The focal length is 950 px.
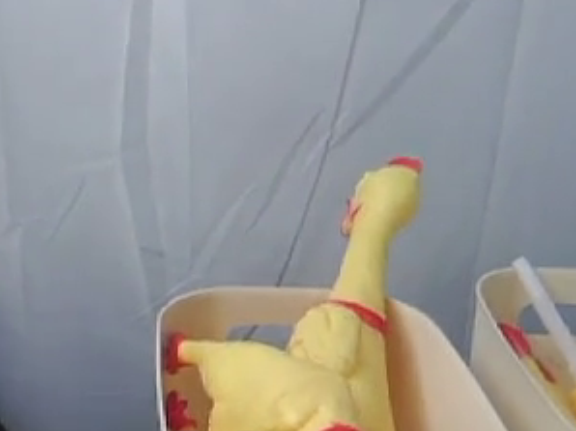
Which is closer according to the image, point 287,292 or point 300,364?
point 300,364

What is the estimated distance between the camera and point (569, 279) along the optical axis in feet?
2.373

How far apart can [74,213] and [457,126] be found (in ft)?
1.082

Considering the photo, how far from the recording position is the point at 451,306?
879 millimetres

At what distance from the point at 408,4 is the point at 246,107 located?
150 millimetres

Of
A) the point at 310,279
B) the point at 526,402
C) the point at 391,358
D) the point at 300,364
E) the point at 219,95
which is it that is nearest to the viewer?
the point at 300,364

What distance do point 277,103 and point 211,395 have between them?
0.340m

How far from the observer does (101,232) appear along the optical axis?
2.648ft

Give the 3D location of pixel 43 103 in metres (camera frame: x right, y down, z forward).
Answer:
(-0.197, -0.090, 0.757)

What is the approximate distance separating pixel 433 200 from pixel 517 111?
0.325 ft

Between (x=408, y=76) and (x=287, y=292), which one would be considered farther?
(x=408, y=76)

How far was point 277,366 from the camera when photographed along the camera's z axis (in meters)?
0.463

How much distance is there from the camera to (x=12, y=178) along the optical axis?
30.70 inches

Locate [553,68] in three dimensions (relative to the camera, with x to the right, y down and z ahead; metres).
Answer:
(0.214, -0.119, 0.801)

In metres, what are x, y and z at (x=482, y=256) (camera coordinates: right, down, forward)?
(0.172, 0.036, 0.862)

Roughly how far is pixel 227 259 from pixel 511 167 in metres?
0.255

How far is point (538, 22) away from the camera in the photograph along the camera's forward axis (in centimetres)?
78.3

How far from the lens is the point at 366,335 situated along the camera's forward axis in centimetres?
58.6

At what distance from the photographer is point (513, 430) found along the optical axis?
22.43 inches

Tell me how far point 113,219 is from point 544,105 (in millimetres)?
372

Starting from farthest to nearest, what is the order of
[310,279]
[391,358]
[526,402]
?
[310,279] → [391,358] → [526,402]

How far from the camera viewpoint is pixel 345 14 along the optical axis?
759 millimetres

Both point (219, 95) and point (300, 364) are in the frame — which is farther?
point (219, 95)
